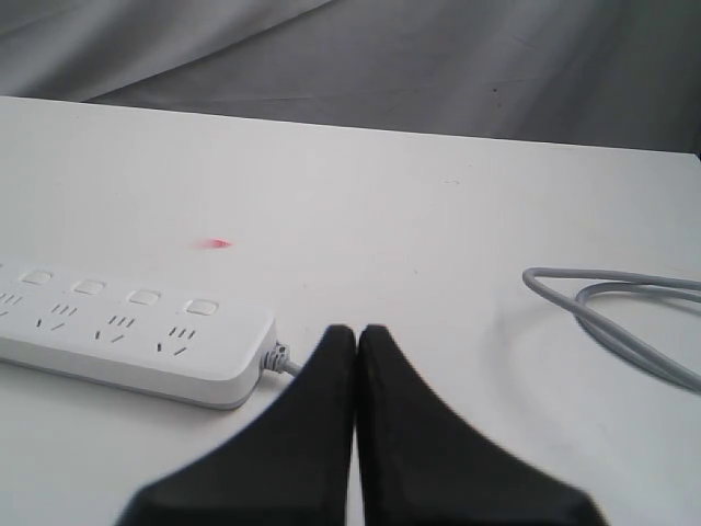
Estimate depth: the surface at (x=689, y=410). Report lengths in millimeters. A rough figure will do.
Approx. 330mm
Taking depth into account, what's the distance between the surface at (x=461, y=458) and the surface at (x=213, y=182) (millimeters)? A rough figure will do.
Approx. 520mm
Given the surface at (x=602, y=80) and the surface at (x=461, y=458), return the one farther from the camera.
The surface at (x=602, y=80)
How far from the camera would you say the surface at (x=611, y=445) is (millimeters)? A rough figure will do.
Approx. 307mm
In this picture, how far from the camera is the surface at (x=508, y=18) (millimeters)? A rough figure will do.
Approx. 1094mm
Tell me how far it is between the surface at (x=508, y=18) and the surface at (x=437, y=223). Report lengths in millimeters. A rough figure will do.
Approx. 773mm
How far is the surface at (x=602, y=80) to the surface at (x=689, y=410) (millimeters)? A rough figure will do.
Approx. 961mm
